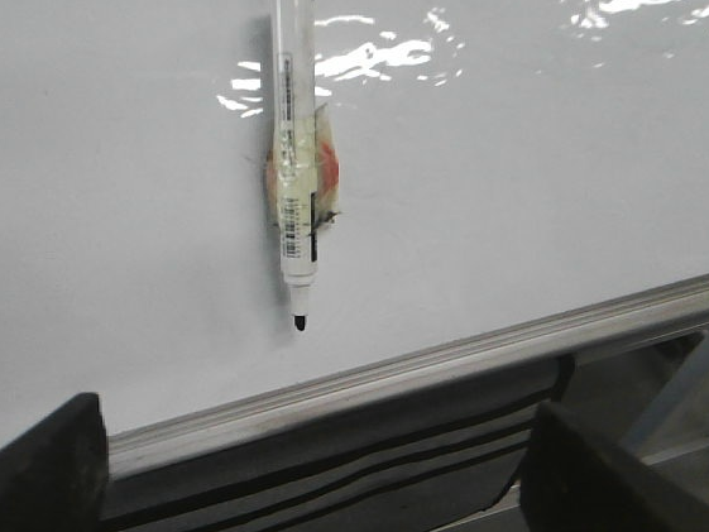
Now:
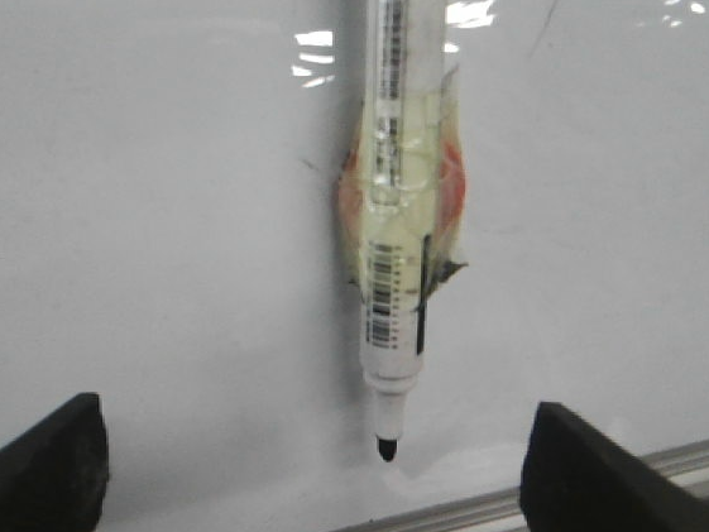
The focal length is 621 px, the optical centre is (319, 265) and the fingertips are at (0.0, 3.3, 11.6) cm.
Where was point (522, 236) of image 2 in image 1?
[377, 199]
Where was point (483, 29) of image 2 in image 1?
[345, 81]
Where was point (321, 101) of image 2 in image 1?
[255, 122]
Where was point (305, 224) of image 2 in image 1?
[247, 194]
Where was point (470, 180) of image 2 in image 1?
[341, 166]
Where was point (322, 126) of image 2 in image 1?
[256, 137]
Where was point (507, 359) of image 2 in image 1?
[375, 275]
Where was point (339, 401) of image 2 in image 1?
[273, 303]
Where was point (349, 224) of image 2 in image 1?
[271, 190]
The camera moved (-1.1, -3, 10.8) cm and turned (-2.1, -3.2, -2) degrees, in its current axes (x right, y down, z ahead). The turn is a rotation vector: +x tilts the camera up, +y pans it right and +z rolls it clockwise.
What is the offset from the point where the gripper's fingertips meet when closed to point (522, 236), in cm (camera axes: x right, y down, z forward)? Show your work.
Match in image 1: (377, 199)
Lens distortion: small
Without the rotation = (377, 199) rotated by (2.1, 3.2, 2) degrees = (415, 178)
Parallax in x = 415 - 522 = -107 px
Pixels from centre = 415 - 319 = 96 px
Depth = (focal length × move right - pixels from centre × move ahead) / parallax = (621 × (-1.1) - 96 × 10.8) / (-107) = (-683.1 - 1036.8) / (-107) = -1719.9 / (-107) = 16.1 cm
Right of the camera = (x - centre x) × depth / focal length = (522 - 319) × 16.1 / 621 = 5.3 cm
Down from the camera = (y - centre y) × depth / focal length = (236 - 265) × 16.1 / 621 = -0.8 cm
From the fingertips = (right, down, depth) - fingertips = (5.3, -0.8, 16.1) - (0.0, 3.3, 11.6) = (5.3, -4.1, 4.5) cm
Would the fingertips close on that exact spot? no
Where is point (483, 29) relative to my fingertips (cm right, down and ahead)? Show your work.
Match in image 1: (345, 81)
Lens distortion: small
Without the rotation = (345, 81) rotated by (2.1, 3.2, 2) degrees = (387, 57)
Parallax in x = 387 - 483 = -96 px
Pixels from centre = 387 - 319 = 68 px
Depth = (focal length × move right - pixels from centre × move ahead) / parallax = (621 × (-1.1) - 68 × 10.8) / (-96) = (-683.1 - 734.4) / (-96) = -1417.5 / (-96) = 14.8 cm
Right of the camera = (x - centre x) × depth / focal length = (483 - 319) × 14.8 / 621 = 3.9 cm
Down from the camera = (y - centre y) × depth / focal length = (29 - 265) × 14.8 / 621 = -5.6 cm
From the fingertips = (right, down, depth) - fingertips = (3.9, -5.6, 14.8) - (0.0, 3.3, 11.6) = (3.9, -8.9, 3.2) cm
Would the fingertips close on that exact spot? no
